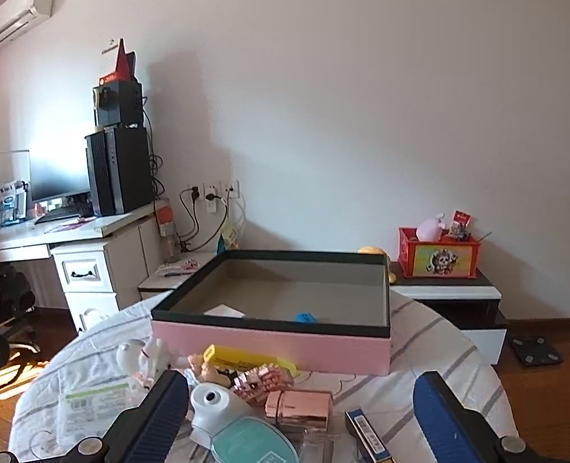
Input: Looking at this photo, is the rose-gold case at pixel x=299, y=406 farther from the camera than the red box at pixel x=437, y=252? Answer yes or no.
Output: No.
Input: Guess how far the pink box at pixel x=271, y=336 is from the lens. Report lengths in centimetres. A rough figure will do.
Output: 35 centimetres.
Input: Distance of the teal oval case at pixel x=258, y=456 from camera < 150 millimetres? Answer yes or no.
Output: No.
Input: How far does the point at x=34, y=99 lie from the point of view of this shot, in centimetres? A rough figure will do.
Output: 164 centimetres.
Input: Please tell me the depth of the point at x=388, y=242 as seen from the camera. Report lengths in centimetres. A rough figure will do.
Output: 156 centimetres.
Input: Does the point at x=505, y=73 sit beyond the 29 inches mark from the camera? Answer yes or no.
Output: Yes.
